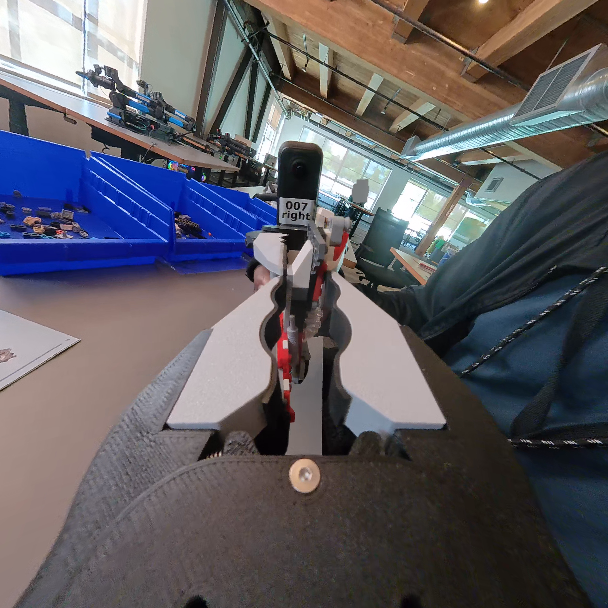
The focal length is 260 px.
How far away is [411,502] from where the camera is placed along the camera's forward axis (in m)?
0.047

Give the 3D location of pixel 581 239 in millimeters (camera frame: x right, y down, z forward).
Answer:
(250, -58, 230)

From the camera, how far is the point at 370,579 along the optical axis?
3.9cm

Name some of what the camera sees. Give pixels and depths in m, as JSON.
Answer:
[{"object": "printed sheet", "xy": [26, 345], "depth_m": 0.245}, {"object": "grey table", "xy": [115, 312], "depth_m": 0.325}]

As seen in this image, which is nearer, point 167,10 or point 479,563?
point 479,563

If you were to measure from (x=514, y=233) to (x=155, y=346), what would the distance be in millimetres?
433

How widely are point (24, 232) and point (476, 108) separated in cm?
571.6

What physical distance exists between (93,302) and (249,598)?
391mm

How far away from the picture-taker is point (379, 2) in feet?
9.448

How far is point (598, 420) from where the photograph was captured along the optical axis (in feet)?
0.559

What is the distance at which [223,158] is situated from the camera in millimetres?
4249

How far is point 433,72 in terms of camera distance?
12.822 feet

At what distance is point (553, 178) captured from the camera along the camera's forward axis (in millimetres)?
292

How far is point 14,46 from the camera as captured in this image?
7.011 feet

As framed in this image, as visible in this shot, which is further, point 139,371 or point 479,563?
point 139,371

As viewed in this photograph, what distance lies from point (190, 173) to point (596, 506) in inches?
122.96

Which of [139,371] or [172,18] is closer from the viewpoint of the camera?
[139,371]

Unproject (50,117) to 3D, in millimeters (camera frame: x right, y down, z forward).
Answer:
(-2477, -1819, 2490)
